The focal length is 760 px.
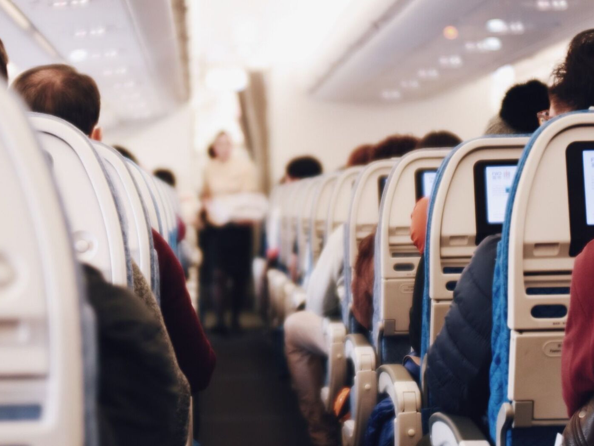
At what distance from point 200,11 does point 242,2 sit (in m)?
0.71

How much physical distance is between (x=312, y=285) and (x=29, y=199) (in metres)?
3.53

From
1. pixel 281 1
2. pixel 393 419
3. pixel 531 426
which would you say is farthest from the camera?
pixel 281 1

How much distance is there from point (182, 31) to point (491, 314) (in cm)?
540

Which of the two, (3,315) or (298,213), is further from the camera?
(298,213)

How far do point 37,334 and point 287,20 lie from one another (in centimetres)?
1042

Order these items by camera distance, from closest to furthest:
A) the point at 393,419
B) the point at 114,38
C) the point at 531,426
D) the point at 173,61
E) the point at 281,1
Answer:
1. the point at 531,426
2. the point at 393,419
3. the point at 114,38
4. the point at 173,61
5. the point at 281,1

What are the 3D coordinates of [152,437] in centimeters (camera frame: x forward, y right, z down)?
(112, -21, 32)

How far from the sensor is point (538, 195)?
1807 mm

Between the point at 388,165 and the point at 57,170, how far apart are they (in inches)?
89.8

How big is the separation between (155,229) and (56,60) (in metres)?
5.18

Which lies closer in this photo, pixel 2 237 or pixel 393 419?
pixel 2 237

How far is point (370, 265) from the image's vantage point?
336 cm

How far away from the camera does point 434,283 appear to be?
8.11 ft

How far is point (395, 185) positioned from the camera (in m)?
3.02

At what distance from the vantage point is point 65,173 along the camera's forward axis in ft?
4.78

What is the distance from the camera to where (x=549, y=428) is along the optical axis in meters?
1.97

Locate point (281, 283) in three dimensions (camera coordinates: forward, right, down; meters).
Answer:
(6.20, -0.13, 0.50)

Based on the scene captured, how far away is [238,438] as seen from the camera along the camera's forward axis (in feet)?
14.3

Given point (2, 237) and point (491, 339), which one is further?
point (491, 339)

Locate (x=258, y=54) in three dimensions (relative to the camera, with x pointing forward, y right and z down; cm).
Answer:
(1256, -64, -278)

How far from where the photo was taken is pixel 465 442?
1937mm

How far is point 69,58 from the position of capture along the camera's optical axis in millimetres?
6919
